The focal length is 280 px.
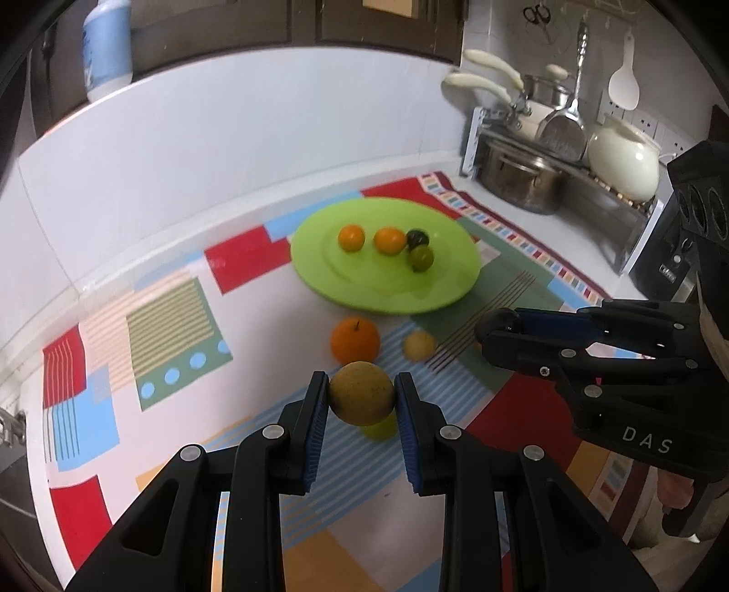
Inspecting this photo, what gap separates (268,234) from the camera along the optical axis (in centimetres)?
33.2

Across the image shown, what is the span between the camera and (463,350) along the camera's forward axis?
24.0 cm

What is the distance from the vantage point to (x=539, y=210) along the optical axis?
1.453 ft

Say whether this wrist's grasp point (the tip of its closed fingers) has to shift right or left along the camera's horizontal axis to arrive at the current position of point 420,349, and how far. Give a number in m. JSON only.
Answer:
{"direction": "right", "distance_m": 0.047}

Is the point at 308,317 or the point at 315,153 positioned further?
the point at 315,153

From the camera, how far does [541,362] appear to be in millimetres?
101

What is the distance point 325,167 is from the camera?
363mm

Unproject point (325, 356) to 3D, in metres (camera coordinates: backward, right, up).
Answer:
(-0.233, -0.030, -0.040)

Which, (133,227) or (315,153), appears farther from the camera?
(315,153)

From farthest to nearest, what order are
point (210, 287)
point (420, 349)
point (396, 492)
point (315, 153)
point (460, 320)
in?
point (315, 153) → point (210, 287) → point (460, 320) → point (420, 349) → point (396, 492)

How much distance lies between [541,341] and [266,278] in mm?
269

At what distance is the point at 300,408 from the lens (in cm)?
9.3

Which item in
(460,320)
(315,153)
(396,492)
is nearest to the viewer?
(396,492)

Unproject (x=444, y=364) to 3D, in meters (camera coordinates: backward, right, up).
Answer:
(-0.231, 0.071, -0.048)

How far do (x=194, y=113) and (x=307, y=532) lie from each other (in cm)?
38.9

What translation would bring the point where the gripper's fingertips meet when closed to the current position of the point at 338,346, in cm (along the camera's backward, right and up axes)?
(-8.0, -1.7, 0.6)

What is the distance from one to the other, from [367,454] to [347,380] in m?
0.11

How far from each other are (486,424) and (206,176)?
0.38 meters

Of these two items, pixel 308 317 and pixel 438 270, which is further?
pixel 438 270

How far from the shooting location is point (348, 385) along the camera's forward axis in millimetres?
104

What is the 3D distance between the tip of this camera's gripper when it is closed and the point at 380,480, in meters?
0.09

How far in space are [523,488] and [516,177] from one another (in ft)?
1.72

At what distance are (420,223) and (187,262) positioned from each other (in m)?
0.30

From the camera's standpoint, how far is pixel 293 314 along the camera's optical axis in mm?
263

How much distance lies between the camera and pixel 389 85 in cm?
31.9

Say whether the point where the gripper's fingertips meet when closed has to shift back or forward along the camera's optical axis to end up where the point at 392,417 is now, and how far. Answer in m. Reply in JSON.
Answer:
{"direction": "forward", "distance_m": 0.046}

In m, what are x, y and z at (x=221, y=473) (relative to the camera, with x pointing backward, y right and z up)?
(-0.062, -0.039, -0.046)
